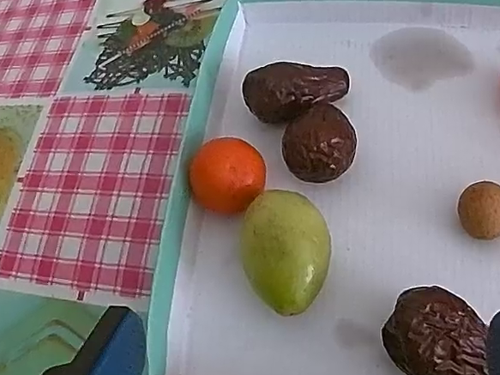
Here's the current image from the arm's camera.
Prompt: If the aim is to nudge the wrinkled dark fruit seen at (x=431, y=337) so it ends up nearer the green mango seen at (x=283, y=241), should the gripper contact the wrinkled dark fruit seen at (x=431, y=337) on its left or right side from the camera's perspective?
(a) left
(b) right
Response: b

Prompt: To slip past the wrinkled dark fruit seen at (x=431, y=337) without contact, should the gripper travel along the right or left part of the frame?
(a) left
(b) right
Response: a

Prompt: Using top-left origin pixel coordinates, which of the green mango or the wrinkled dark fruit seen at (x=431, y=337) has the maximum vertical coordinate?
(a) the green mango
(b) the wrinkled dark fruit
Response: b

